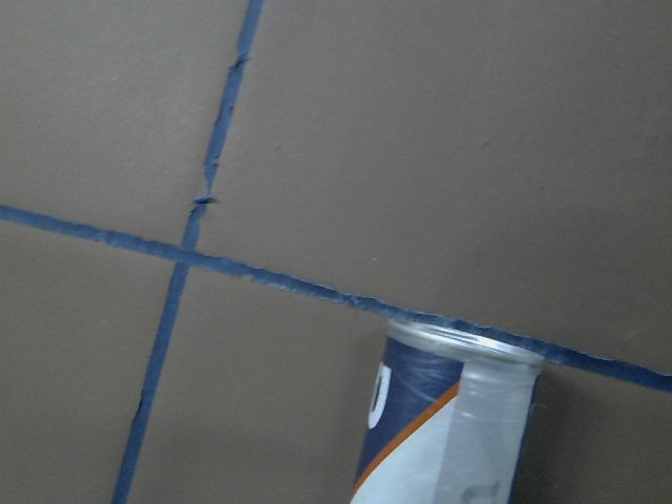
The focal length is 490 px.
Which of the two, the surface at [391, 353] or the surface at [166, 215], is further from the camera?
The surface at [166, 215]
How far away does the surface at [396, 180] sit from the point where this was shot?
0.294 m
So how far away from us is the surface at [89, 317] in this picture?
0.321 m
